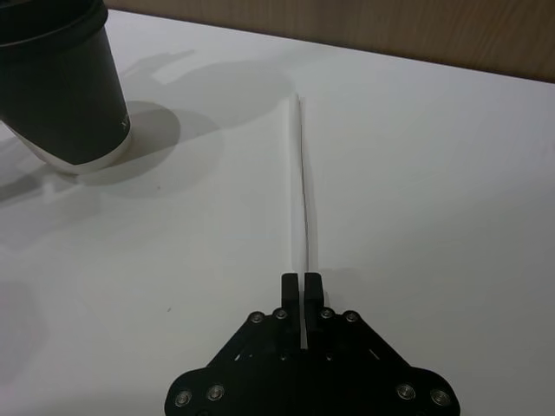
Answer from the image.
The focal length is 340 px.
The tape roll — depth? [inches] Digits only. tape roll not visible
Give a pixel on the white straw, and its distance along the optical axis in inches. (297,182), 9.0 in
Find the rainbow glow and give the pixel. no rainbow glow in view
